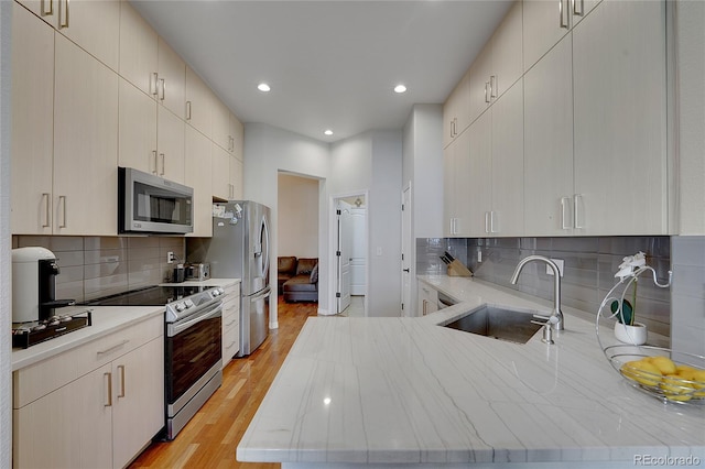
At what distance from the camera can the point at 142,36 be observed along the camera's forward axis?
6.85 ft

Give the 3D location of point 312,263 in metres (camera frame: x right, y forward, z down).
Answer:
(-0.89, 6.52, 0.65)

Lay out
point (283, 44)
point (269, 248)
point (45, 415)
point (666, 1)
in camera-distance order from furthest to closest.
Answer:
point (269, 248), point (283, 44), point (45, 415), point (666, 1)

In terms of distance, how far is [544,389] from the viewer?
808mm

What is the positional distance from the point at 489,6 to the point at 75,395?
3145 millimetres

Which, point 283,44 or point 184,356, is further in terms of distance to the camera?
point 283,44

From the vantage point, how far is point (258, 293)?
11.4 feet

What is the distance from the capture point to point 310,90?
3154mm

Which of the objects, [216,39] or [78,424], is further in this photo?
[216,39]

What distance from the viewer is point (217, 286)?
262cm

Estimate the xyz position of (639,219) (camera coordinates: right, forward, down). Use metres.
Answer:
(0.99, 1.01, -0.05)

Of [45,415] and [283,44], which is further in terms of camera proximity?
[283,44]

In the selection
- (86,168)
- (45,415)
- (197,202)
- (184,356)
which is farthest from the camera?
(197,202)

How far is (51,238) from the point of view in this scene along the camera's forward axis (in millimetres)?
1742

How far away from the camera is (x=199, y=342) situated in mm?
2225

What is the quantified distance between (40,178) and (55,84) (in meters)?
0.48

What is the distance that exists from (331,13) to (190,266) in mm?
2584

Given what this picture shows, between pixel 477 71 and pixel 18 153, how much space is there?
9.74 ft

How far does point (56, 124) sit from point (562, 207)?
248 centimetres

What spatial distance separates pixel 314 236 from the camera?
22.5ft

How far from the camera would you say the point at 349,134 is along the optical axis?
178 inches

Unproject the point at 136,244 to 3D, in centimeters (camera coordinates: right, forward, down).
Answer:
(-181, 246, 9)

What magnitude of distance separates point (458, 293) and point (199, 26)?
9.10ft
